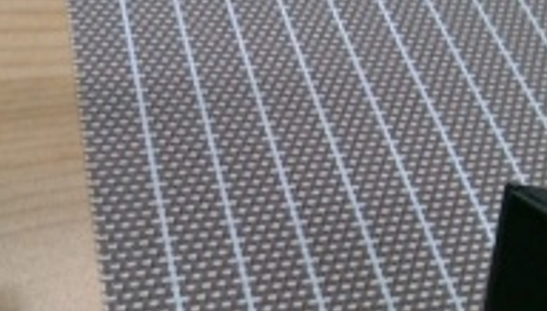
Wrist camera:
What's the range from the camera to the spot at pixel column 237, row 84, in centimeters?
13.7 centimeters
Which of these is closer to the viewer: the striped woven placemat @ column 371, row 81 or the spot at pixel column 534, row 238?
the spot at pixel column 534, row 238
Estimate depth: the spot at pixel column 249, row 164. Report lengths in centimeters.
12.6 centimeters
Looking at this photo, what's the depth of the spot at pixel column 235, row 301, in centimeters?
11.0 centimeters
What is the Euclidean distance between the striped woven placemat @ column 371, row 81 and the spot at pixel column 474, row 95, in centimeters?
2.4 centimeters
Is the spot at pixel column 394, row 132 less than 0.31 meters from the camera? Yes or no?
yes
